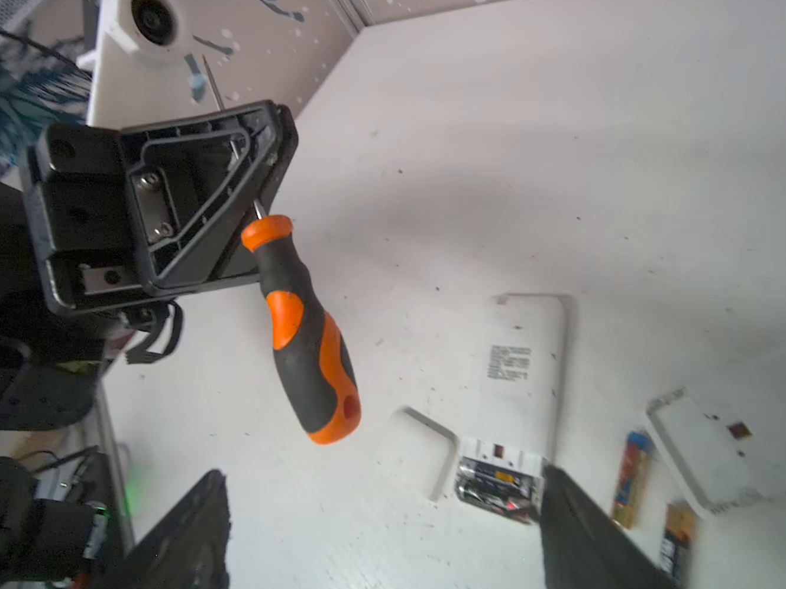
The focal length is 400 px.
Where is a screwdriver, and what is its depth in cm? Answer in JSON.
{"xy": [305, 342], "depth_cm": 13.8}
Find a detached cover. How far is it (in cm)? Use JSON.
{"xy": [424, 451], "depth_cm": 26.3}
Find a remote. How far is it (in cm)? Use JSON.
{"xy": [519, 379], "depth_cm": 24.5}
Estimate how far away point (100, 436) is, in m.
0.522
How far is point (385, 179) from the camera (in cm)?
45.7
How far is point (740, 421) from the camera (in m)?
0.183
